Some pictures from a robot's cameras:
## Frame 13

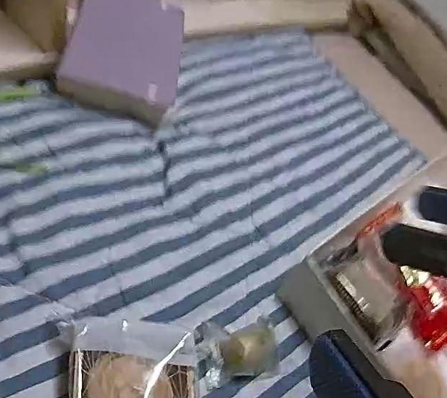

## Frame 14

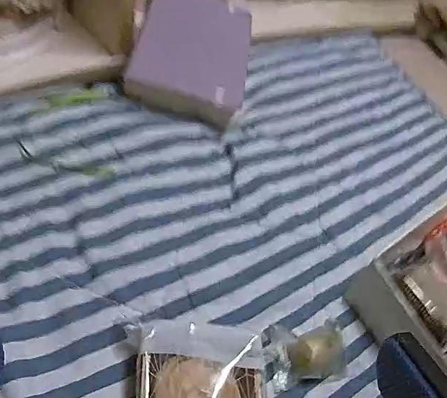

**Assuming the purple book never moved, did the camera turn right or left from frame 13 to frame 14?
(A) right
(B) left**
(B)

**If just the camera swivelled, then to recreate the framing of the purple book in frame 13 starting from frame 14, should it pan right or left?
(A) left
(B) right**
(B)

